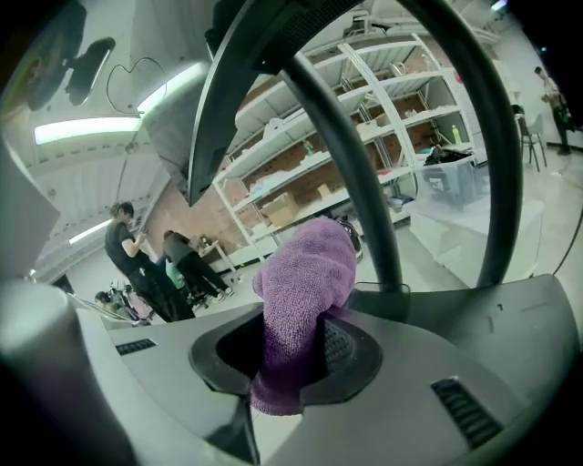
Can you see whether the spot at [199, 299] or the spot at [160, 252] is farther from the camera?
the spot at [160, 252]
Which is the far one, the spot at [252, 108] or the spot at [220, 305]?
the spot at [220, 305]
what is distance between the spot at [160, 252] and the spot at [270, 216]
approximately 4.27 m
